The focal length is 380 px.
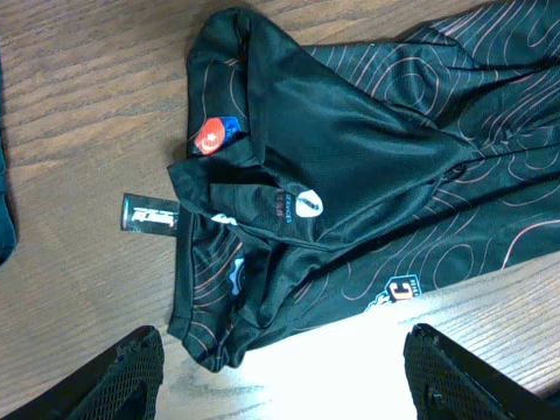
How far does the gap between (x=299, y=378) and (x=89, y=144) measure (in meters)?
0.269

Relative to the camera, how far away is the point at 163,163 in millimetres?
313

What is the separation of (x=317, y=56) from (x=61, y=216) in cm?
24.8

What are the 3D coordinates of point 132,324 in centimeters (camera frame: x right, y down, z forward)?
(-12.6, 9.8, 32.3)

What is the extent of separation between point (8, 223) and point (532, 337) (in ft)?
1.536

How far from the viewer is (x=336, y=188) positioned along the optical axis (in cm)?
31.5

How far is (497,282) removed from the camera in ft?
1.130

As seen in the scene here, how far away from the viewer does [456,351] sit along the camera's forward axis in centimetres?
7.5

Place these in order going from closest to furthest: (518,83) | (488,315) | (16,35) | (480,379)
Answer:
(480,379), (16,35), (518,83), (488,315)

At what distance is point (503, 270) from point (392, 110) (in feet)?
0.593

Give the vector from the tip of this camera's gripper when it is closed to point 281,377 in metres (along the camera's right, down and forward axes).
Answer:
(0.001, 0.116, 0.242)

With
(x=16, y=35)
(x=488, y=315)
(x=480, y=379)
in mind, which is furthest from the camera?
(x=488, y=315)

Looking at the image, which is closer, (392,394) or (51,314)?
(51,314)

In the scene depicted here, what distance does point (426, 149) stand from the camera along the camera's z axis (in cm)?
31.0

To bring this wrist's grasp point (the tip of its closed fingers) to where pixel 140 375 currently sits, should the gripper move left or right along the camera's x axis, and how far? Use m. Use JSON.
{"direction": "left", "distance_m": 0.031}

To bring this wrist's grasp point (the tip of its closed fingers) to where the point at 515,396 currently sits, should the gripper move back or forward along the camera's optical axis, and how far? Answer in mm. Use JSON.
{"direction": "back", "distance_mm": 36}

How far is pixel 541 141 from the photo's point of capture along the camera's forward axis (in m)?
0.329

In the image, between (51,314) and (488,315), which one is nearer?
(51,314)

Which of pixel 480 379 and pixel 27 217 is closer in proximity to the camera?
pixel 480 379

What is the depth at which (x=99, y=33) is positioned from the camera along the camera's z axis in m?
0.301

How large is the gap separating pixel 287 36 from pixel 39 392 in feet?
1.189

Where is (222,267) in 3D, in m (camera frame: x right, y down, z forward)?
(-0.048, 0.049, 0.320)

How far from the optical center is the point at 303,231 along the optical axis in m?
0.307

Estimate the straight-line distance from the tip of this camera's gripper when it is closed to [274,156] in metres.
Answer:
0.227

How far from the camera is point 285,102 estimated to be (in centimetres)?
30.2

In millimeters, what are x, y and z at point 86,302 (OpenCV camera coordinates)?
(-162, 78, 319)

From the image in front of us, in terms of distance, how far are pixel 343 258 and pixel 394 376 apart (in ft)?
0.407
